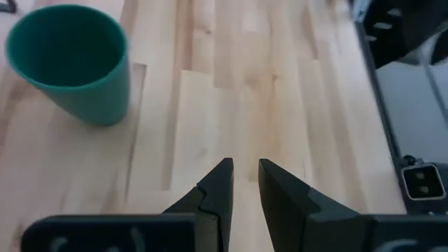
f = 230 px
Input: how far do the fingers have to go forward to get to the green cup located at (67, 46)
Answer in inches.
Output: Roughly 4.7in
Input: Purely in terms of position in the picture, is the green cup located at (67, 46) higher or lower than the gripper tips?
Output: Higher
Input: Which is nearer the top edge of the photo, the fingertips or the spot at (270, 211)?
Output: The fingertips
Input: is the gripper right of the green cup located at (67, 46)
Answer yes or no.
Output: Yes
